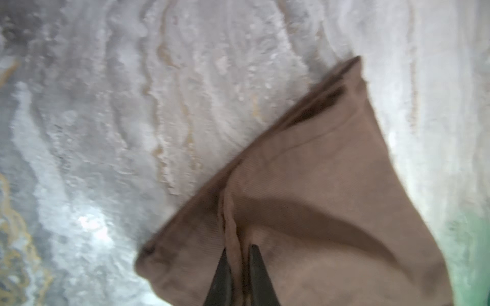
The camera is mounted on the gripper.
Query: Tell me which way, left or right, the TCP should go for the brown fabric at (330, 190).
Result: right
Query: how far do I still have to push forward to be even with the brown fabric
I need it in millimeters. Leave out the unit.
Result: 56
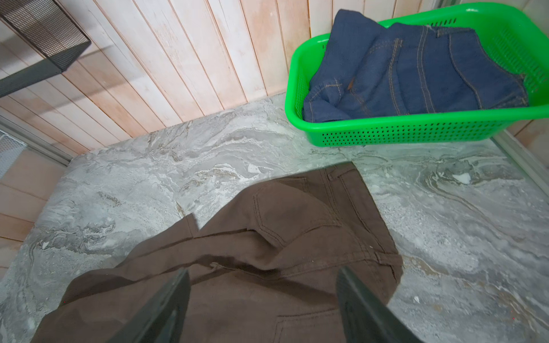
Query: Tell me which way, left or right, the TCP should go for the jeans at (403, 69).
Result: right
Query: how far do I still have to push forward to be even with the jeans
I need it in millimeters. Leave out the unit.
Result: 323
